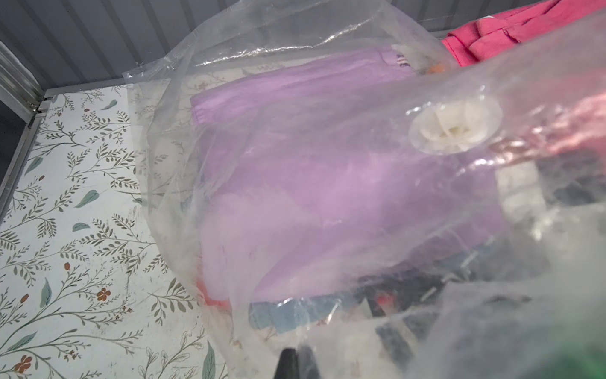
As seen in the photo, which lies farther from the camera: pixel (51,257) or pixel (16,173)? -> Pixel (16,173).
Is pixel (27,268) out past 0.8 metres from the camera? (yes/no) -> No.
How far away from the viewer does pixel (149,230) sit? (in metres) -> 0.347 metres.
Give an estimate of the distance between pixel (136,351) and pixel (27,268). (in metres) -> 0.181 metres.
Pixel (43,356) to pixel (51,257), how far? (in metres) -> 0.107 metres.
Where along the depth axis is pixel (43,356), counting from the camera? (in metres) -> 0.283 metres.
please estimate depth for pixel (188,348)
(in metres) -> 0.282 metres.
